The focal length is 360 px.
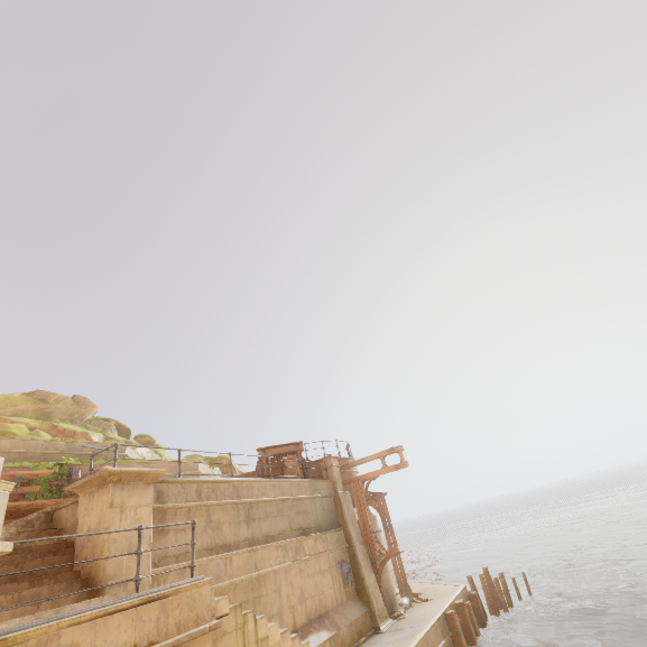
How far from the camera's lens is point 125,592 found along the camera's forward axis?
7.36 metres

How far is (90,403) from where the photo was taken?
95.2 feet

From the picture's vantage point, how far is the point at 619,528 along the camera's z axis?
126ft

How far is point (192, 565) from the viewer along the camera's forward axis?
6.64 metres

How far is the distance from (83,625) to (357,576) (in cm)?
1302

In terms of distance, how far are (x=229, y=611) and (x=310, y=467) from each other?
11435 mm

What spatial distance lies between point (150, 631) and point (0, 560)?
14.1 ft

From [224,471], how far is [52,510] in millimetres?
13793

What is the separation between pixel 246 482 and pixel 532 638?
52.2 ft

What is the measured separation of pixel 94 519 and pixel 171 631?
348cm

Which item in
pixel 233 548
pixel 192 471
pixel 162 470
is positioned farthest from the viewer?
pixel 192 471

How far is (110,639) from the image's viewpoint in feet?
16.6

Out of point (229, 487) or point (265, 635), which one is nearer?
point (265, 635)

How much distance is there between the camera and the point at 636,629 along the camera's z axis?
14.6 meters

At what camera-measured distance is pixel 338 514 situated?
53.7ft

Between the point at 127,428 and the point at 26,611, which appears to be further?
the point at 127,428

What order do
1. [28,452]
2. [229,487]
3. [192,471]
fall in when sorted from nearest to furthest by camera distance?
[229,487], [28,452], [192,471]

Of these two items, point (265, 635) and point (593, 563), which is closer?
point (265, 635)

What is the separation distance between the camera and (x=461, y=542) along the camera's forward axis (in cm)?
6569

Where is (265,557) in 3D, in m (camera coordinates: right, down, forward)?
(-1.89, 7.69, 11.54)

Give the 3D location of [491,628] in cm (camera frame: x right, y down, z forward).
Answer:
(844, 1543, 1758)

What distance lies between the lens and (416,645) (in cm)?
1159

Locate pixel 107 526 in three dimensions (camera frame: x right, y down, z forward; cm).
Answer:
(-466, 444, 775)
